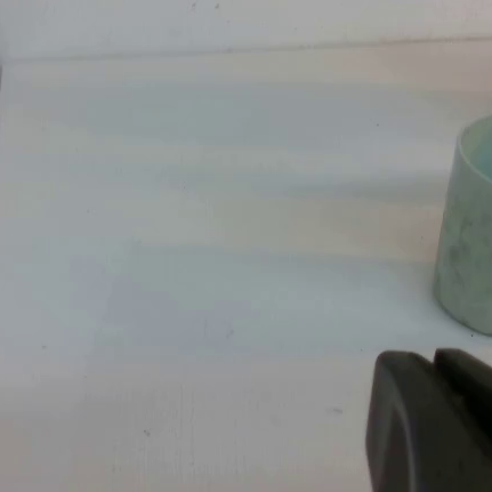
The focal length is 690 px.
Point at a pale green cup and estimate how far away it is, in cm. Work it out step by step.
Position in the image: (486, 241)
Endpoints: (479, 119), (479, 332)
Apparent span = 332 - 119 = 213 px
Actual span ≈ 10.2 cm
Distance = focal length · actual span / apparent span = 690 · 10.2 / 213 = 33.0 cm
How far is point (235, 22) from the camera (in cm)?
61.4
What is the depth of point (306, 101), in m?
0.548
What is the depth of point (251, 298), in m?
0.370
